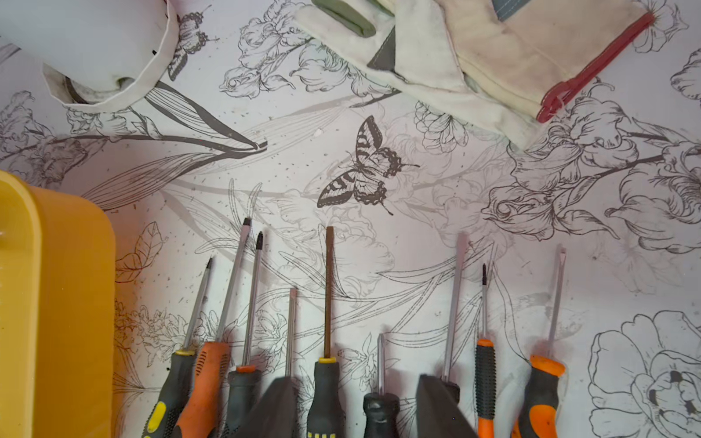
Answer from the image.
what is distance of pixel [201, 432] to the camera
Reply in plain English.
Answer: Around 0.212 metres.
what is distance of pixel [666, 360] to the camera
Reply in plain English.
Answer: Around 0.190 metres.
what is distance of pixel [528, 98] to the camera
Reply in plain English.
Answer: Around 0.229 metres.
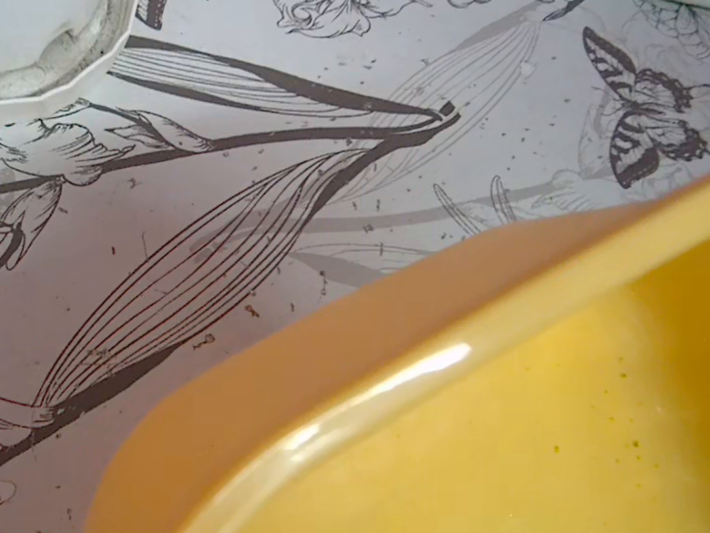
what is distance of pixel [48, 408] to the camera
Reply in plain English.
Answer: Around 0.204 metres.
what is distance of pixel [459, 94] to the camera
Reply in plain English.
Answer: Around 0.347 metres.
what is distance of pixel [365, 19] to the camera
Reply in plain English.
Answer: Around 0.345 metres.
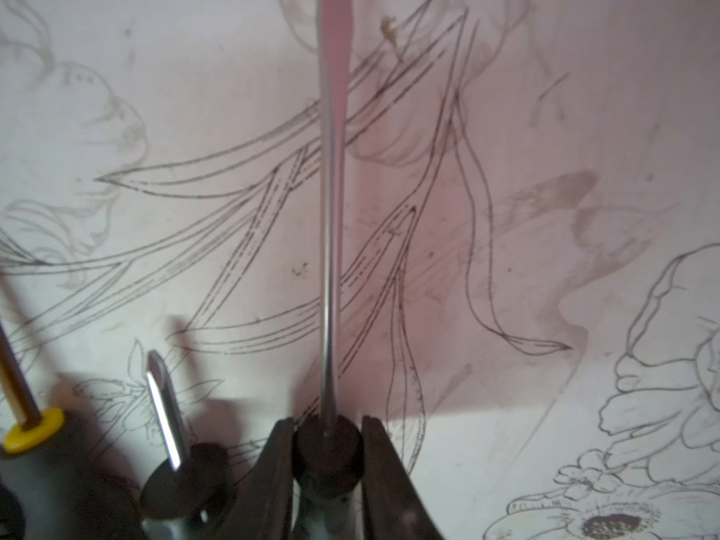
what is distance of pixel [524, 411] to the camera
Reply in plain English.
Answer: Around 0.110 metres.
what is distance of pixel [416, 357] to the camera
Reply in plain English.
Answer: Around 0.098 metres.
what is distance of pixel [402, 273] to the camera
Reply in plain English.
Answer: Around 0.088 metres.
